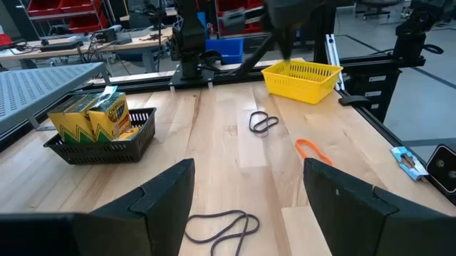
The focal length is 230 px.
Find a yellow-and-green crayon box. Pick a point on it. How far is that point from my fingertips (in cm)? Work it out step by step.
Where the fingertips would meet: at (251, 170), depth ≈ 11.0 cm
Yellow-and-green crayon box: at (110, 114), depth ≈ 35.7 cm
Ahead = object depth - fingertip depth = 35.7 - 11.0 = 24.7 cm
Right of the fingertips ≈ -19.6 cm
Down from the fingertips ≈ -4.4 cm
Distance = sqrt(ahead^2 + right^2 + down^2) = sqrt(24.7^2 + (-19.6)^2 + (-4.4)^2) = 31.8 cm
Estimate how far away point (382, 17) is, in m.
4.481
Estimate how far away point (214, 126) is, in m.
0.464
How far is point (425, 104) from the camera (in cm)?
200.5
